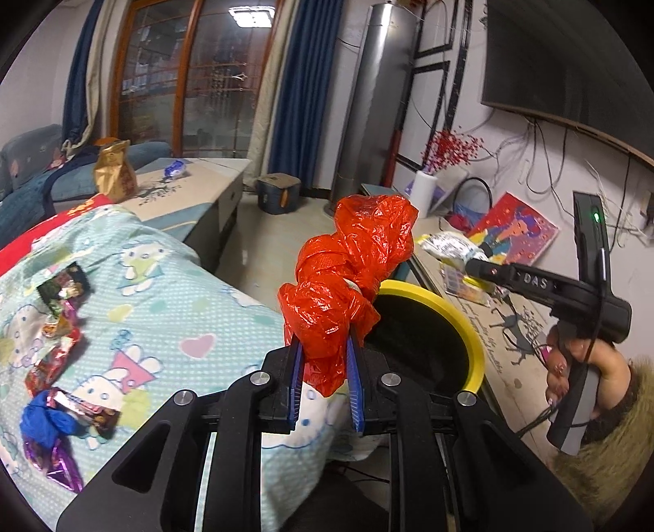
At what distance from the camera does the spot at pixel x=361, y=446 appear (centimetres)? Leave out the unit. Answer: 26.9
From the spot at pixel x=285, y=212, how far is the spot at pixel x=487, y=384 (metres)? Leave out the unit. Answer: 1.691
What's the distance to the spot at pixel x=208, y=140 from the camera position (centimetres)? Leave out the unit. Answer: 197.4
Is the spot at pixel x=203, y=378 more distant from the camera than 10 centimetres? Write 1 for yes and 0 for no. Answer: 1
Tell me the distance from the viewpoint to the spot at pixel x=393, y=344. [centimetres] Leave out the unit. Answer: 50.3
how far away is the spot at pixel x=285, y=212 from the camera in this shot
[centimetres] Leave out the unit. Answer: 181.3
